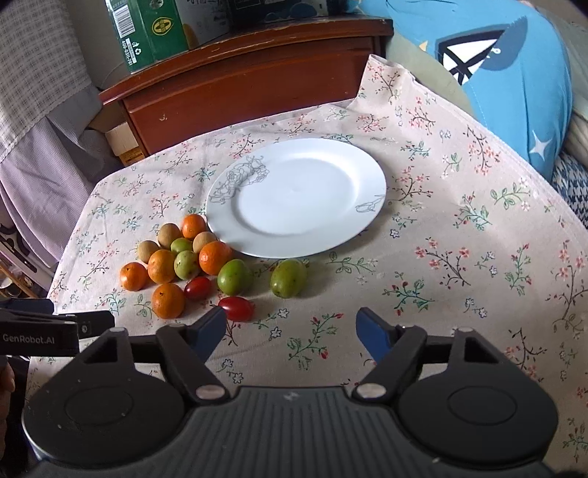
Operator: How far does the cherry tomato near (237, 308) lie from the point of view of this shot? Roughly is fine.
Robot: 22 cm
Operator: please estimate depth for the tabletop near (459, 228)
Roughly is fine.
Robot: 24 cm
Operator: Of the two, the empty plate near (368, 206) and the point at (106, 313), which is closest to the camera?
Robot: The point at (106, 313)
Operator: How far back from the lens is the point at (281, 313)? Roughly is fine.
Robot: 22 cm
